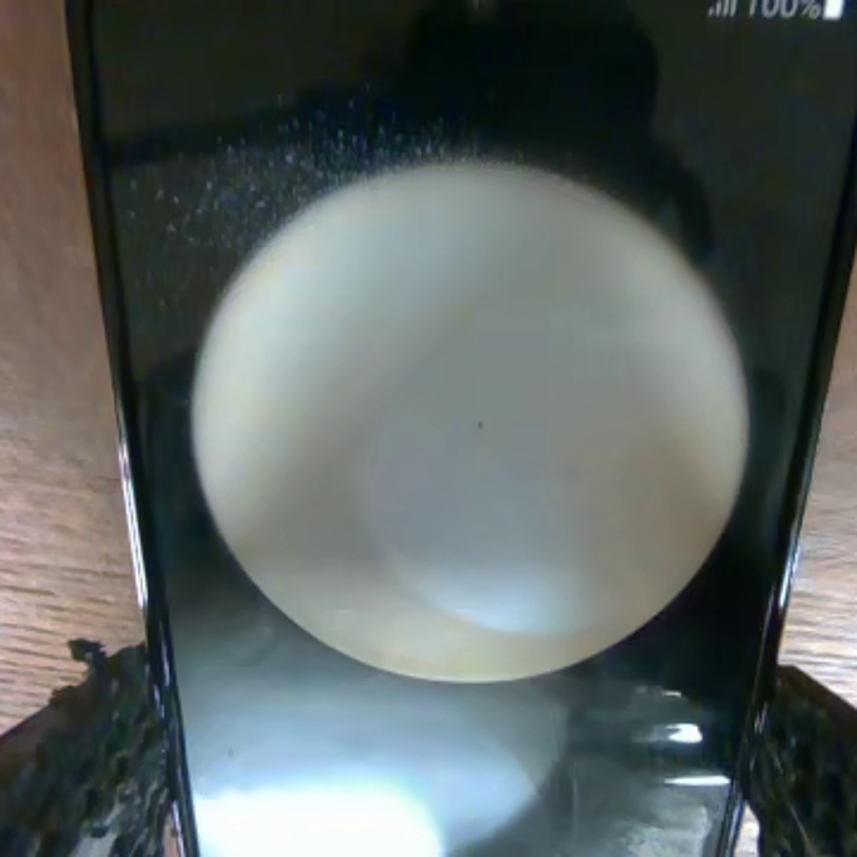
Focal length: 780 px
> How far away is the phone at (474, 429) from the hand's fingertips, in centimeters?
3.9 cm
